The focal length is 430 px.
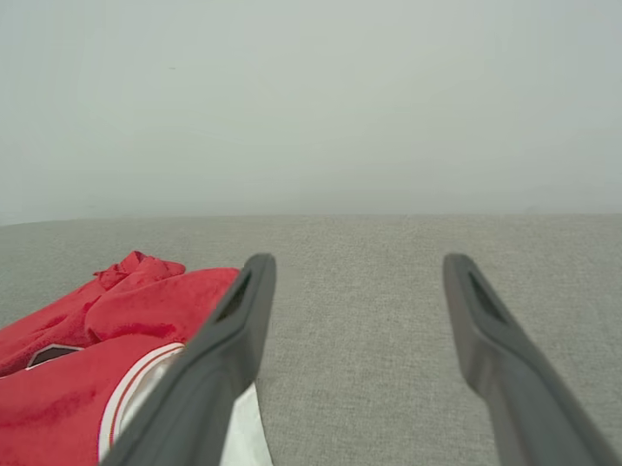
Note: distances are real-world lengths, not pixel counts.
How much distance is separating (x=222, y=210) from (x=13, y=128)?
38.9cm

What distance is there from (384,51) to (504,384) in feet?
1.761

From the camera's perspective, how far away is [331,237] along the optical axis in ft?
1.519

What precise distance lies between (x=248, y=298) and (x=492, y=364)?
51 mm

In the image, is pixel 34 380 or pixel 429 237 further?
pixel 429 237

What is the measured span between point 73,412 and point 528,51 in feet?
1.885

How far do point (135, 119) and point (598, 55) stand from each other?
2.144 ft

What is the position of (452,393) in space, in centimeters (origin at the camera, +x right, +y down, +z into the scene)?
(9.2, 10.5, 26.8)

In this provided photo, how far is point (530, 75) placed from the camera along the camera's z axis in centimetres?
50.6

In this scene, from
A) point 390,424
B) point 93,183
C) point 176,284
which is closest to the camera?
point 390,424

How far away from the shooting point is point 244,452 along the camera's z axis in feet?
0.841

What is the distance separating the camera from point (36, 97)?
72.5cm

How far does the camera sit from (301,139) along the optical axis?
633mm

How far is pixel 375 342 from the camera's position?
31.8 centimetres

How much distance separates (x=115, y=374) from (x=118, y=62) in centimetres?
51.9

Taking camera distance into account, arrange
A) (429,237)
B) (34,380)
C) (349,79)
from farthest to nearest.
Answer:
(349,79), (429,237), (34,380)

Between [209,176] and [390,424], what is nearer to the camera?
[390,424]

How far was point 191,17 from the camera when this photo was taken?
1.920 feet

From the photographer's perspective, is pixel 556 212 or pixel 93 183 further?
pixel 93 183

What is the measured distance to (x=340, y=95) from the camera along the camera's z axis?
1.913ft

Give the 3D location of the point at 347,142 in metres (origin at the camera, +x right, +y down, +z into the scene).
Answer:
(0.053, -0.131, 0.616)

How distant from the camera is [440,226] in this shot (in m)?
0.451

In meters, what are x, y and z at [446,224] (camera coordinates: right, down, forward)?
(0.148, -0.010, 0.452)
